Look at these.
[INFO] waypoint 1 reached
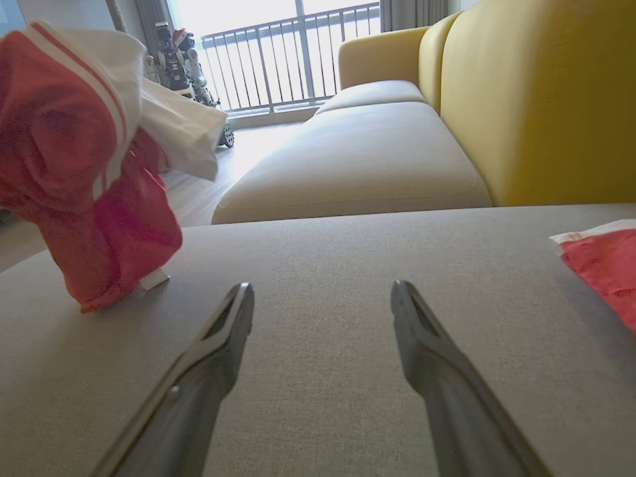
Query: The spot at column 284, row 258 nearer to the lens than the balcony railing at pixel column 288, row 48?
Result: yes
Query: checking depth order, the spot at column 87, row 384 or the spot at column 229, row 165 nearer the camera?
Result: the spot at column 87, row 384
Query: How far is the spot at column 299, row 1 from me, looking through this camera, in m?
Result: 3.66 meters
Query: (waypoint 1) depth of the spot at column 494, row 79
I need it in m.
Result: 0.67 meters
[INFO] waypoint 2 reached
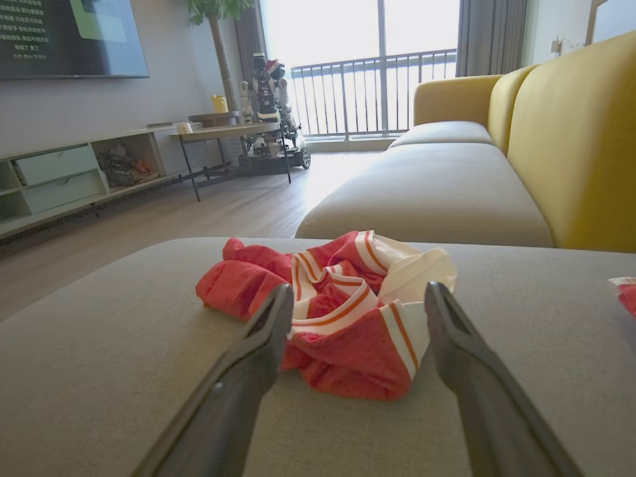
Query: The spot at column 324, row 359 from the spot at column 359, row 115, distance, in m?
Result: 4.28 meters
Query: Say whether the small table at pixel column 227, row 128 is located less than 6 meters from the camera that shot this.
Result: yes
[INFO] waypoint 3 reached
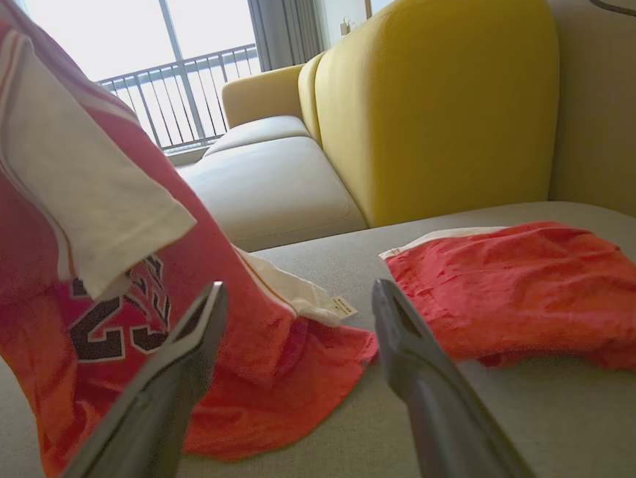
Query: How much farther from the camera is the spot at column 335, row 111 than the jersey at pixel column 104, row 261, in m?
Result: 0.82 meters
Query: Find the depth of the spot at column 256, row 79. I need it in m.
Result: 2.83 meters
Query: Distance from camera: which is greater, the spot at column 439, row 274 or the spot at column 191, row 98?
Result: the spot at column 191, row 98
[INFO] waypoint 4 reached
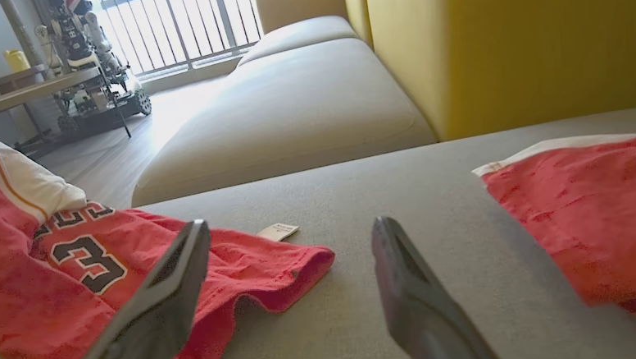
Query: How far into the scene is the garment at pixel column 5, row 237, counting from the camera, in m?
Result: 0.31 meters
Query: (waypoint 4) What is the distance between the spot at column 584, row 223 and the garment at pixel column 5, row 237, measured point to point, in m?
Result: 0.42 meters
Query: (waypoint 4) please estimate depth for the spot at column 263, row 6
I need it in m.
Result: 2.90 meters
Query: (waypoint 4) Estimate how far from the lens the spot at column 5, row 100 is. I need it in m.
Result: 2.07 meters
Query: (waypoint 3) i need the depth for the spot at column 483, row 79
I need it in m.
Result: 0.58 meters
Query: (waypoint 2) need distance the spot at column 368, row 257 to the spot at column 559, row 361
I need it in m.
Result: 0.18 meters
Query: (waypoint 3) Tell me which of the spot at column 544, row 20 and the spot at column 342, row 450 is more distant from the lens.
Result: the spot at column 544, row 20
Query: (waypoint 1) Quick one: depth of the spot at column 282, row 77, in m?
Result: 4.00 meters
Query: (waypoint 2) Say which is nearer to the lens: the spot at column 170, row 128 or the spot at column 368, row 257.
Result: the spot at column 368, row 257
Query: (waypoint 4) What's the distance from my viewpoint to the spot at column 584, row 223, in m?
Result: 0.24 meters
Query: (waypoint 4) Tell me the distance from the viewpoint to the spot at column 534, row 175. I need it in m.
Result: 0.29 meters
